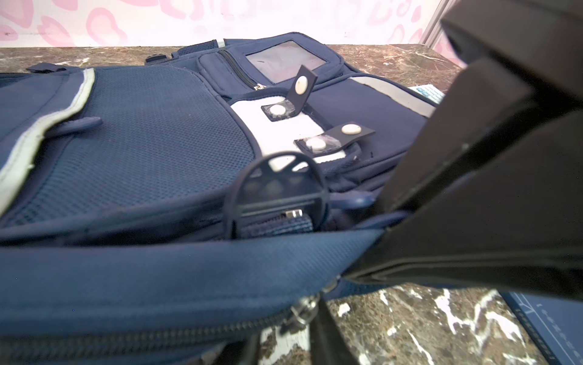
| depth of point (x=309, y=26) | 18.9 inches. |
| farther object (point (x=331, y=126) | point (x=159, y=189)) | Point (x=331, y=126). |
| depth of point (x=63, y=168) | 3.6 inches. |
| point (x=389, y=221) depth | 2.5 inches. |
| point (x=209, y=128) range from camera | 4.9 inches. |
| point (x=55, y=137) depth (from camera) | 4.2 inches. |
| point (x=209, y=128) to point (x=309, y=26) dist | 19.1 inches. |
